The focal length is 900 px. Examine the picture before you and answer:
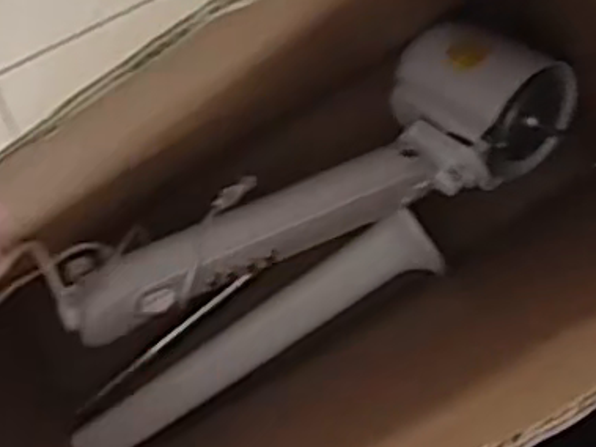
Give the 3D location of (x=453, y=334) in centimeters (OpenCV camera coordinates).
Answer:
(12.4, 8.9, 72.5)

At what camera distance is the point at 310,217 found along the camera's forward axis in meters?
0.790

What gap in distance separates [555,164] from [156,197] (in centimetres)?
36.7

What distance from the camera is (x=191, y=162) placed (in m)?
0.844

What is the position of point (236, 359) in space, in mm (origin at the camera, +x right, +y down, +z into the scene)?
(-59, 131, 865)

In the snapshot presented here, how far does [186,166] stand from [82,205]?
107 millimetres

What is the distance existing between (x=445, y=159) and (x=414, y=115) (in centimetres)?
6.9

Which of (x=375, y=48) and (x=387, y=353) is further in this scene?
(x=375, y=48)

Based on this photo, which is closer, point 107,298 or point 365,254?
point 107,298

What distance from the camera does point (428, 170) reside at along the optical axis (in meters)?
0.797

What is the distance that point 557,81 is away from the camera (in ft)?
2.692

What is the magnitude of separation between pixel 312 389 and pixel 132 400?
0.210 meters

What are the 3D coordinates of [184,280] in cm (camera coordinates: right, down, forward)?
(-9.4, 4.7, 74.0)

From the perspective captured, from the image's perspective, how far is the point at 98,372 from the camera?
3.143 feet

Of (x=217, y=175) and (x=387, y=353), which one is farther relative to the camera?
(x=217, y=175)

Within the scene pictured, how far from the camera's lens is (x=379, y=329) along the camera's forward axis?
31.05 inches

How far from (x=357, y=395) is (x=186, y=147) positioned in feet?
0.945

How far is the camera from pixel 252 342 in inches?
34.14

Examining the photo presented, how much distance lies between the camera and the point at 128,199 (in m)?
0.820

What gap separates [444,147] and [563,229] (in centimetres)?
14.9

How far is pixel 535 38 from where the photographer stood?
0.825 meters
